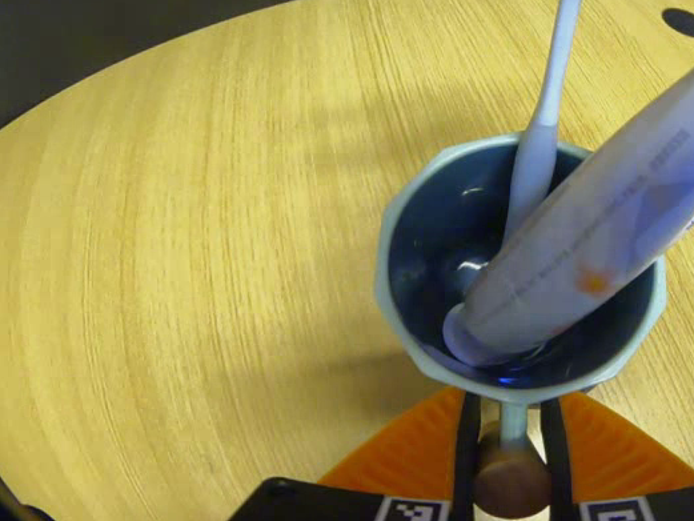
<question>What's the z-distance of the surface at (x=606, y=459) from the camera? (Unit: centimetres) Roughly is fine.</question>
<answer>About 8 centimetres.</answer>
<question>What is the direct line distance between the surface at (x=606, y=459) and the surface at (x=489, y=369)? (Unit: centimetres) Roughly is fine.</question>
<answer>About 4 centimetres.</answer>
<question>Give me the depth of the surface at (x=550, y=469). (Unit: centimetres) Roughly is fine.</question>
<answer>About 9 centimetres.</answer>
